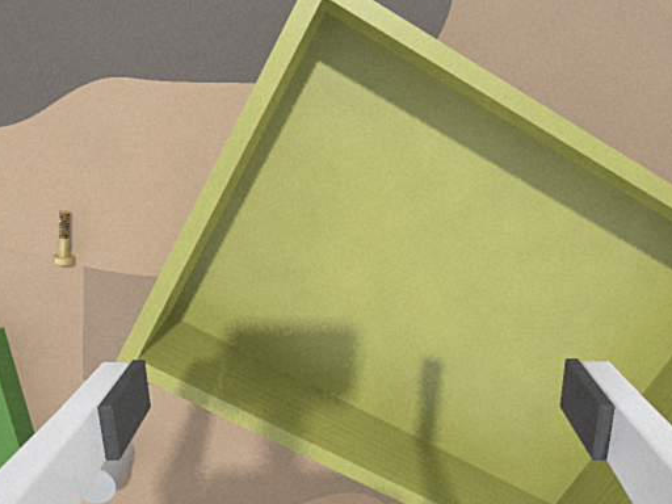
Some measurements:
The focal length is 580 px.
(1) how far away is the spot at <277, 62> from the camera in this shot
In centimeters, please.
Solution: 17.7
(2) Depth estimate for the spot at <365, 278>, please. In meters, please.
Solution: 0.240
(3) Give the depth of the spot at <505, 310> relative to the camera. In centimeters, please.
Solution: 24.4
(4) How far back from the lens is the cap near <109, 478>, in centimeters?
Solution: 24.2
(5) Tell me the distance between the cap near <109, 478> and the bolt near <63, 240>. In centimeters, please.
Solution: 10.0
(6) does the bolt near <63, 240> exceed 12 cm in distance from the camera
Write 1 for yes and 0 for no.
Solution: 1
